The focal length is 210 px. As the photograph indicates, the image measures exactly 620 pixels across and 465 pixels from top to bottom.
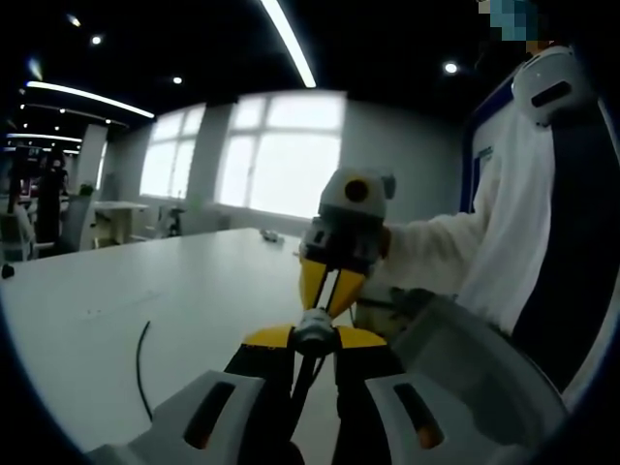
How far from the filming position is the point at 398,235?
0.979 ft

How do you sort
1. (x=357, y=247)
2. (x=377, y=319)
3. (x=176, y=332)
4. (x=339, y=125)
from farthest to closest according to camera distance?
1. (x=339, y=125)
2. (x=377, y=319)
3. (x=176, y=332)
4. (x=357, y=247)

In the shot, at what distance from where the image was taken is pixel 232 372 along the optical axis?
0.064 metres

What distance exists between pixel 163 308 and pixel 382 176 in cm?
58.5

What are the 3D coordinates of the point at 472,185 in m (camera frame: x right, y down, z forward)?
(1.825, -0.552, 1.779)

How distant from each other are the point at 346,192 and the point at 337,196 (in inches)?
0.44

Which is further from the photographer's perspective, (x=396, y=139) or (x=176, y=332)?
(x=396, y=139)

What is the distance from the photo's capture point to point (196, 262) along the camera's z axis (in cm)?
82.6

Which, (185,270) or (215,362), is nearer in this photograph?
(215,362)

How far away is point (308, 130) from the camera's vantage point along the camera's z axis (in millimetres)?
2385

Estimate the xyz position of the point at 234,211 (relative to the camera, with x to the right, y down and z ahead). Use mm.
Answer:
(-1063, -301, 2652)

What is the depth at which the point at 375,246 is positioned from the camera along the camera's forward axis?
0.213 m

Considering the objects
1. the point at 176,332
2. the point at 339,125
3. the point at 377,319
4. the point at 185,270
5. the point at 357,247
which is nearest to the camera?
the point at 357,247

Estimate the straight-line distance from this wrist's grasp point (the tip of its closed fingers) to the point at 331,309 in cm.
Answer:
3.8

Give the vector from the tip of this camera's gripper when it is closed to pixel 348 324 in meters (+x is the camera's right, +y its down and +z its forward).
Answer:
(0.100, 0.205, 0.436)

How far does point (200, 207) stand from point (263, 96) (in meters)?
1.898

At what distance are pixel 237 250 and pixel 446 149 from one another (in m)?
2.553

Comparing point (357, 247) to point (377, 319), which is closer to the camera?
point (357, 247)

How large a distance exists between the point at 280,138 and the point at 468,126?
2470 mm

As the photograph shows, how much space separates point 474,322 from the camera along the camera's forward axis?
0.171m

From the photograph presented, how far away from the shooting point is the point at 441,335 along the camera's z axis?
0.696 feet

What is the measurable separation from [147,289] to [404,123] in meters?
2.781

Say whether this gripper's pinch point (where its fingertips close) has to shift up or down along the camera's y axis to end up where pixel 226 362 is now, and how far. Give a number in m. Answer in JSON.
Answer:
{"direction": "down", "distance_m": 0.194}

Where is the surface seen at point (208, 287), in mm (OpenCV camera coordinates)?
(-355, 183, 620)

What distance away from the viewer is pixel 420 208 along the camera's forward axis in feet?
7.119

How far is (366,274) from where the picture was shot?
0.624 feet

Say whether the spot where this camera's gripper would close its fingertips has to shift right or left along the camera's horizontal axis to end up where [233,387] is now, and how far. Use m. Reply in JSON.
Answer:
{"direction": "left", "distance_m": 0.031}
